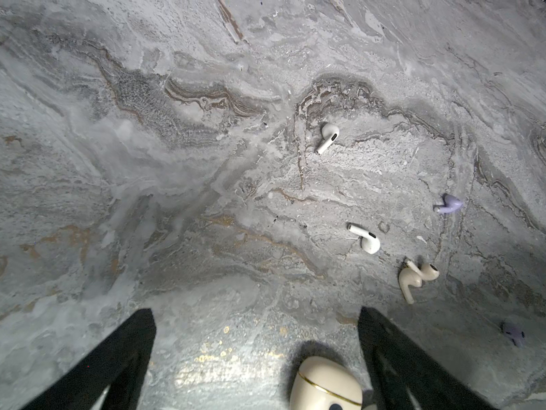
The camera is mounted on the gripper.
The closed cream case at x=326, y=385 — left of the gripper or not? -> no
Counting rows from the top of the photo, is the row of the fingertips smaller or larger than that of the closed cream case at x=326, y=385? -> smaller
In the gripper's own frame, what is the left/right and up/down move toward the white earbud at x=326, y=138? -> 6.9 cm to the right, then 3.1 cm up
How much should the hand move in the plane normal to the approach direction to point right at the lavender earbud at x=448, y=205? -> 22.2 cm to the right, then 4.3 cm down
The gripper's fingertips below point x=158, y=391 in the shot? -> no
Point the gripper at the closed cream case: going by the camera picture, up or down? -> down
